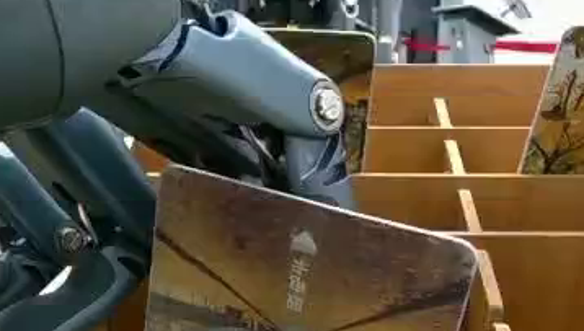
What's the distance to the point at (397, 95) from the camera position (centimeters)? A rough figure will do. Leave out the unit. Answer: 25
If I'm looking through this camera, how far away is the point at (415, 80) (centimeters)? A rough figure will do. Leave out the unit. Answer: 25
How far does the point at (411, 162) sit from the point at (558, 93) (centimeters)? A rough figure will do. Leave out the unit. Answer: 5
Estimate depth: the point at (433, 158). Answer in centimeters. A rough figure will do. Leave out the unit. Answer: 22
